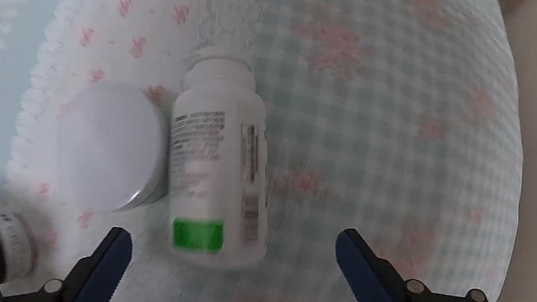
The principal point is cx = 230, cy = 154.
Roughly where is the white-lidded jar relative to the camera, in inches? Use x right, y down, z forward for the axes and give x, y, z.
(-2.4, -0.3, 4.7)
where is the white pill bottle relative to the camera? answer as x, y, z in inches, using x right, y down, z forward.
(-0.2, 0.2, 4.6)
